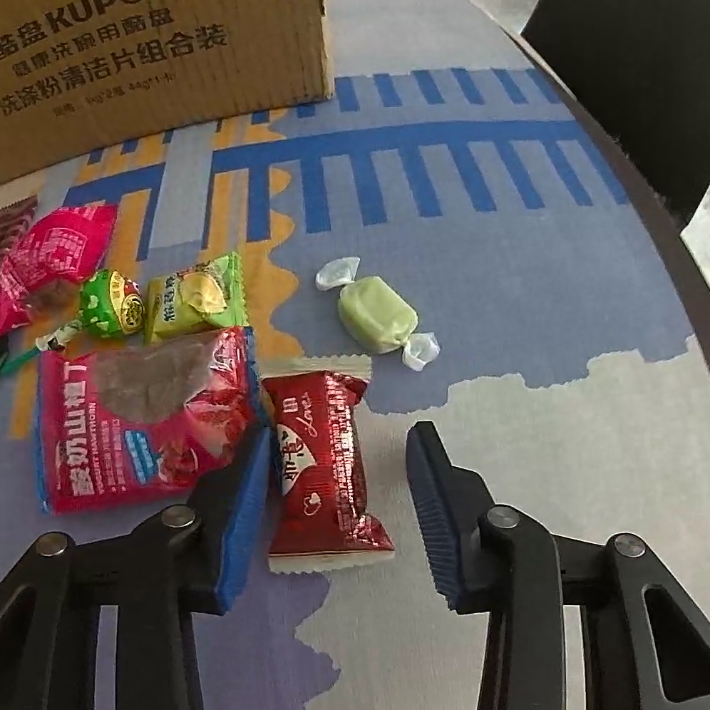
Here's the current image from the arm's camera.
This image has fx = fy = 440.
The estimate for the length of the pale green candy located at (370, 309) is 1.1 inches.
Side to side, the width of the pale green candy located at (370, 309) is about 0.8 inches.
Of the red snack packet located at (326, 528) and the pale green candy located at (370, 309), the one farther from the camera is the pale green candy.
